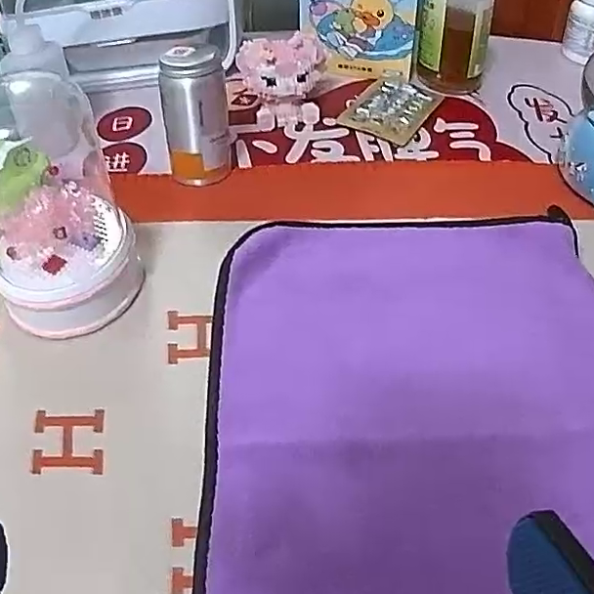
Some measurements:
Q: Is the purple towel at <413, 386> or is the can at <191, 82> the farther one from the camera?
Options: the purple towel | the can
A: the can
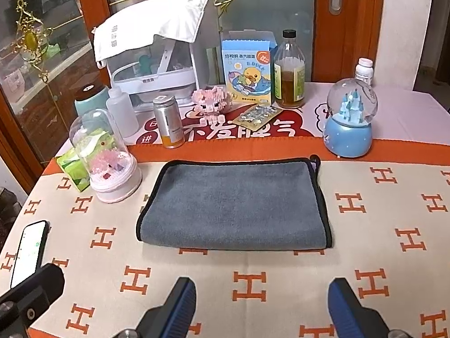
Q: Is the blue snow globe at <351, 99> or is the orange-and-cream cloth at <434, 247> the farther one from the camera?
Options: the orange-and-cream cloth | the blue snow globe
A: the blue snow globe
